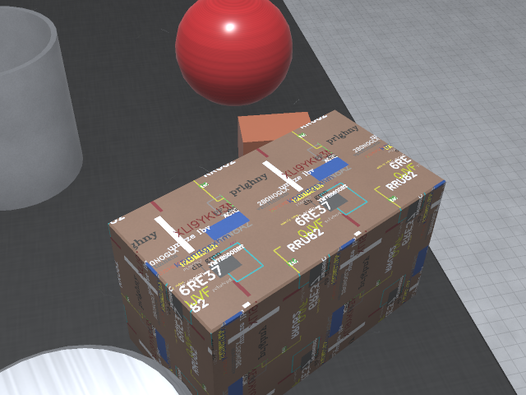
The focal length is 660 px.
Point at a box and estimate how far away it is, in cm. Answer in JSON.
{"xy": [275, 257], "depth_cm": 25.3}
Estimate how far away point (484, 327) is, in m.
1.301
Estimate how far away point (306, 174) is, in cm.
29.0
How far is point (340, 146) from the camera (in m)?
0.305
